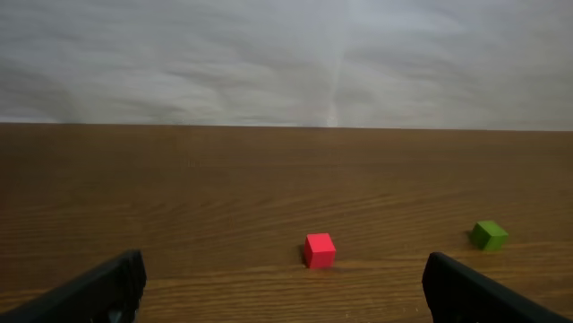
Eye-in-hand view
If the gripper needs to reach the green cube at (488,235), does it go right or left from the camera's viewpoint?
Right
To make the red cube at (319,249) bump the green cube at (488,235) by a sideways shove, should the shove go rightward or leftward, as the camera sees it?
Rightward
